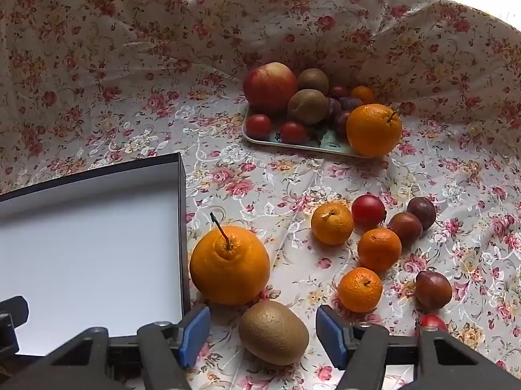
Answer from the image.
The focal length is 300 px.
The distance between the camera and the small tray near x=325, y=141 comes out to 14.8 in.
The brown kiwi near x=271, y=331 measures 2.1 in across.
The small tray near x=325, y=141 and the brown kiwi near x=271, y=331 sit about 10.4 in from each other.
